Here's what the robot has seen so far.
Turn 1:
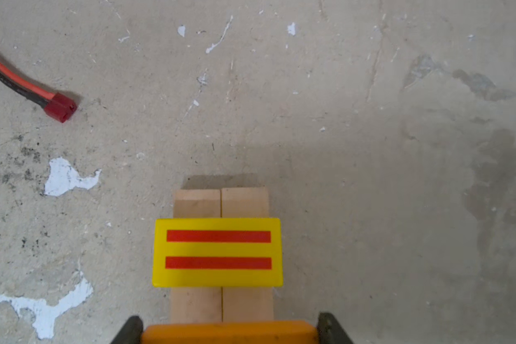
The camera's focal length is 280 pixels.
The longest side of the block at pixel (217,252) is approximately 2.3 inches.
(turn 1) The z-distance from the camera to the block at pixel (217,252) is 4.9 inches.
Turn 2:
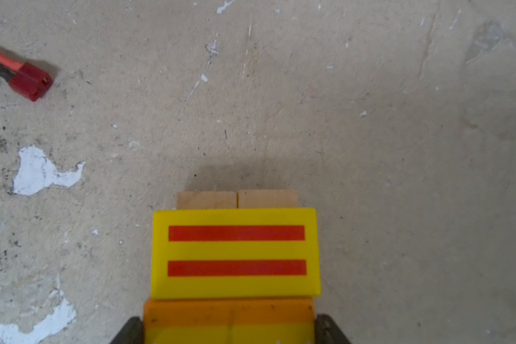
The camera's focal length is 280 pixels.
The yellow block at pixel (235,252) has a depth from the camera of 3.8 inches.
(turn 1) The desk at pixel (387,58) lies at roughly 7.1 inches from the camera.
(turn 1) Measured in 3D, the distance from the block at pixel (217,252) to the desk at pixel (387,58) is 6.3 inches.
